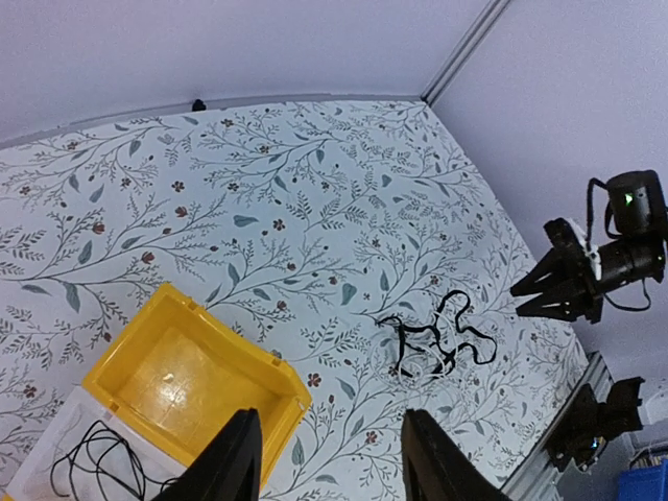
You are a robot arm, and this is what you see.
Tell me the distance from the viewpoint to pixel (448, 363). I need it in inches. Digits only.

17.9

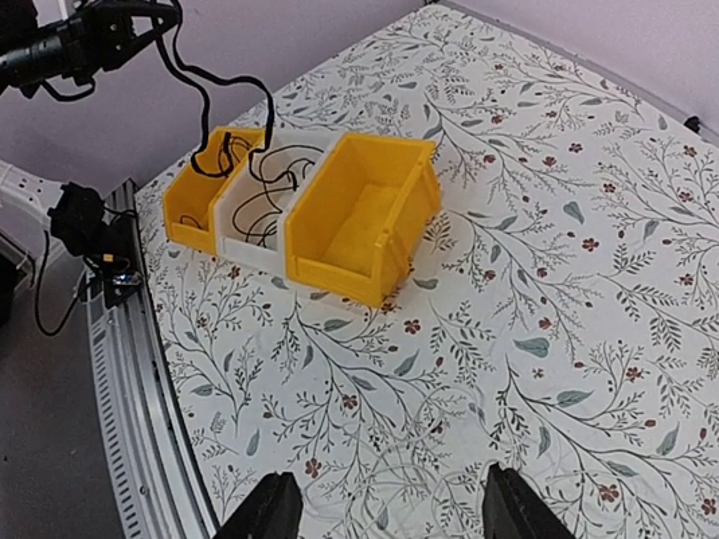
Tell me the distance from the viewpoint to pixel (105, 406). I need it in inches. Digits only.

21.1

